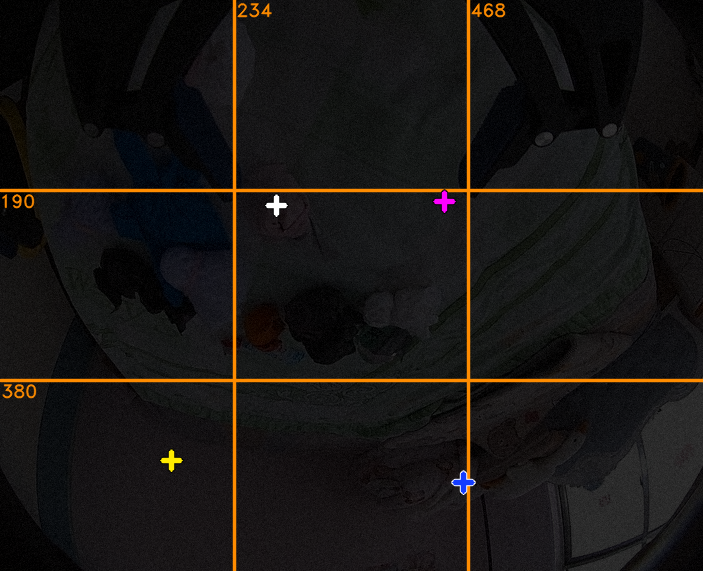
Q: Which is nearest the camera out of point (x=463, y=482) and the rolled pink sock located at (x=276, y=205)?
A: the rolled pink sock located at (x=276, y=205)
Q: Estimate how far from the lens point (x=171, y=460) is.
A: Roughly 97.3 centimetres from the viewpoint.
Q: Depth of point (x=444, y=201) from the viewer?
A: Roughly 19.8 centimetres from the viewpoint.
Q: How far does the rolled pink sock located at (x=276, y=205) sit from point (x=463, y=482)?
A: I get 165.7 centimetres.
